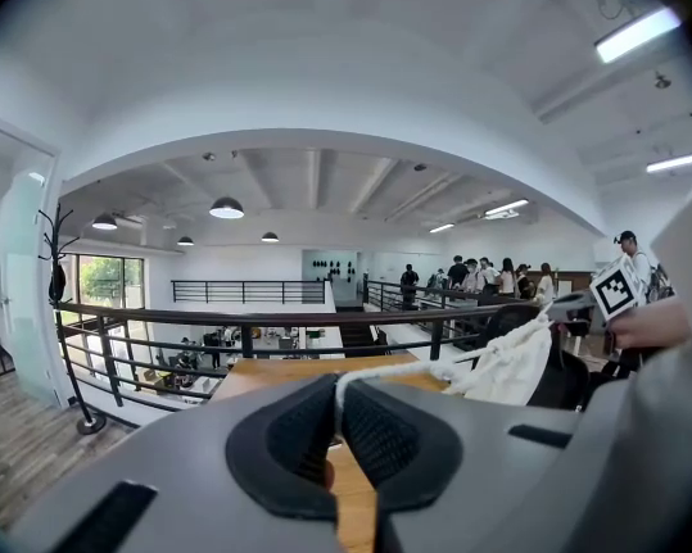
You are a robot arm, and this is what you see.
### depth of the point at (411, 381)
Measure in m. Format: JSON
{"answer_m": 0.80}

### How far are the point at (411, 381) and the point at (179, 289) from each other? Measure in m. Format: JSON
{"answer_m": 8.03}

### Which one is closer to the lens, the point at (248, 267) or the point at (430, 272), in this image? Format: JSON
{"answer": "point at (248, 267)"}

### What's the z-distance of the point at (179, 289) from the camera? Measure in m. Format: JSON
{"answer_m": 5.65}

